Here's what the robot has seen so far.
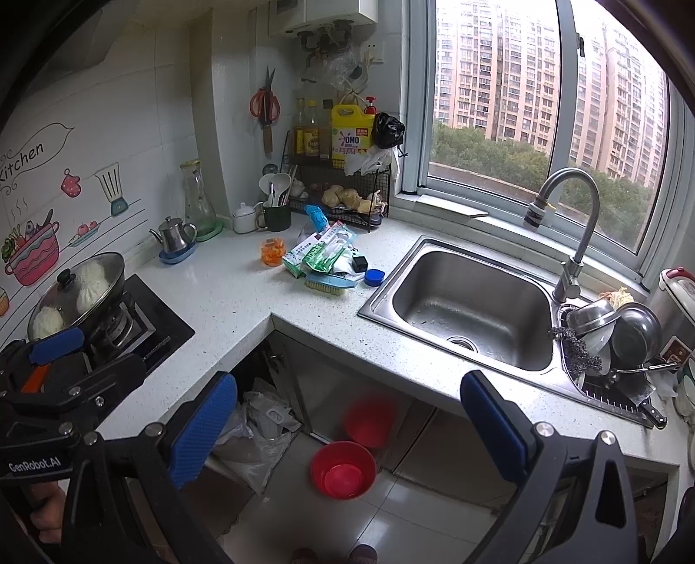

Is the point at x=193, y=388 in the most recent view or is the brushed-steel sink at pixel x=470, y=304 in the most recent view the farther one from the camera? the brushed-steel sink at pixel x=470, y=304 in the most recent view
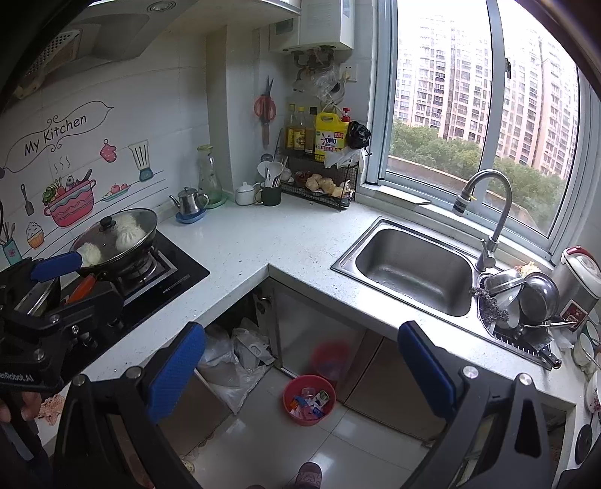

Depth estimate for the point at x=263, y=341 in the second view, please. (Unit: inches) 39.2 in
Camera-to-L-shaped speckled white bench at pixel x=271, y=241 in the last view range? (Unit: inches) 29.5 in
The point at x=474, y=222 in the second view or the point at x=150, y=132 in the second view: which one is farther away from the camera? the point at x=474, y=222 in the second view
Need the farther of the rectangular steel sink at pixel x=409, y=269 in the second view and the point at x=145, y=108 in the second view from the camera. the rectangular steel sink at pixel x=409, y=269 in the second view
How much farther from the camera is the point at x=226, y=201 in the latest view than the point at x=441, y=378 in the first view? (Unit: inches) 23.1 in
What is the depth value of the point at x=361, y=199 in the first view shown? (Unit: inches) 31.3 in
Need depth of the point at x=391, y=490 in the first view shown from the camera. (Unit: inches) 34.0 in
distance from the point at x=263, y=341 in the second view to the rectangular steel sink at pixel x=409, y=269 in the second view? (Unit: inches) 28.6 in
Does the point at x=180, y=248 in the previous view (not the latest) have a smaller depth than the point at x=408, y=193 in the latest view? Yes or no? yes
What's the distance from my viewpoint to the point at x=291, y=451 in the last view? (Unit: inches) 30.8 in
